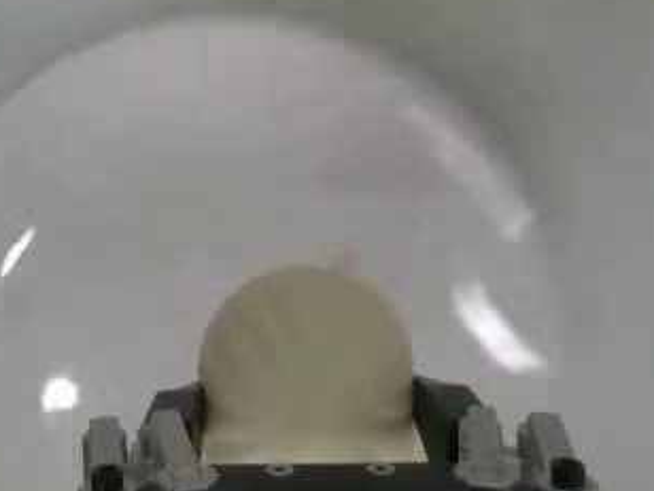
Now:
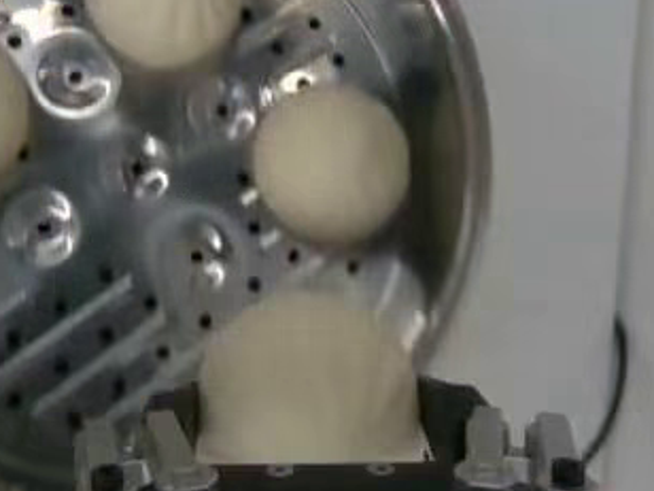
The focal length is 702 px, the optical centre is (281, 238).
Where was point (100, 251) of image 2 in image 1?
out of view
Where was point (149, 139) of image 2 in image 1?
out of view
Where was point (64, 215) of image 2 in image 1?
out of view
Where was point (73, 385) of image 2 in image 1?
out of view
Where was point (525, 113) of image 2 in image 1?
out of view
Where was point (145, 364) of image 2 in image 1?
out of view
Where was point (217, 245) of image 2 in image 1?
out of view
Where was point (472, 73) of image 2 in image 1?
out of view
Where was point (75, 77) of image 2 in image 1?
out of view
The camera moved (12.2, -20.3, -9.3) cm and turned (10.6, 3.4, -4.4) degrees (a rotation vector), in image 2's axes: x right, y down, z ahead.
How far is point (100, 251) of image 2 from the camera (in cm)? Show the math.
Same point in image 1: out of view, so can't triangulate
Depth ≈ 32.7 cm
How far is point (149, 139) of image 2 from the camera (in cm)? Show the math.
Same point in image 1: out of view, so can't triangulate
Depth ≈ 33.8 cm
